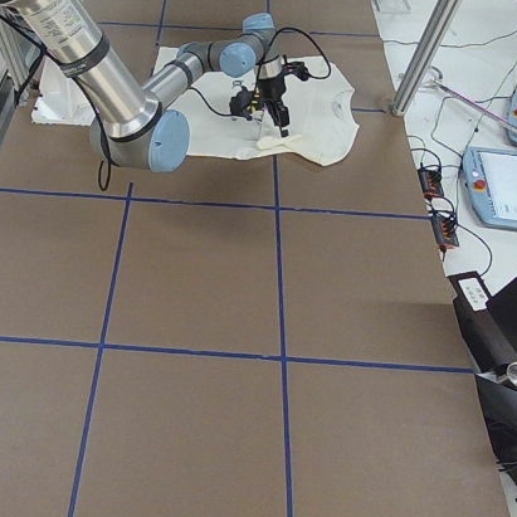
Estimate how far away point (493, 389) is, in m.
1.028
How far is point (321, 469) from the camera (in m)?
0.884
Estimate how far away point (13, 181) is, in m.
1.276
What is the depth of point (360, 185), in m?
1.283
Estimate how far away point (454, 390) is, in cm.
96.4
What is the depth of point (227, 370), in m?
0.991
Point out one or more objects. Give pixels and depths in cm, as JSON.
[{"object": "white reacher grabber stick", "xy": [433, 76], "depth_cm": 170.9}, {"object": "small black electronics board", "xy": [430, 179], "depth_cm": 137.3}]
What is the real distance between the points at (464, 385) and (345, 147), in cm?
68.6
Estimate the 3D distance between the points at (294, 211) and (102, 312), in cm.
55.5
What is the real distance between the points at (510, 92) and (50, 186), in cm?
160.4
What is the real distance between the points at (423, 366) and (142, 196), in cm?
77.6
